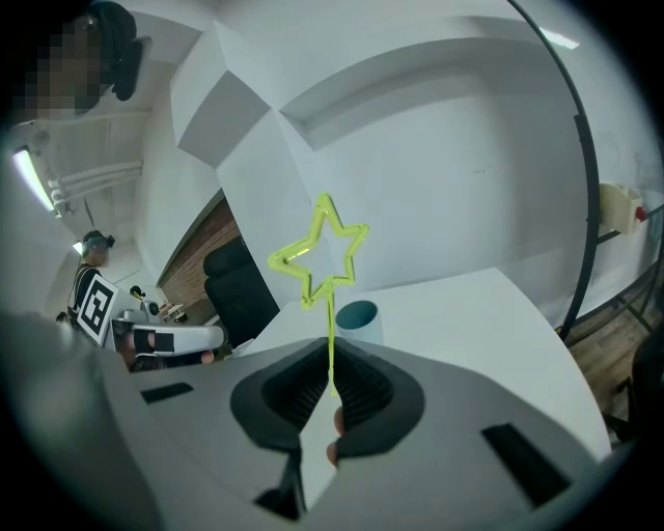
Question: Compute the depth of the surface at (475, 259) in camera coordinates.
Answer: Close to 507 mm.

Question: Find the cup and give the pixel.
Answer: (357, 317)

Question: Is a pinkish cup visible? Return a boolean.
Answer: false

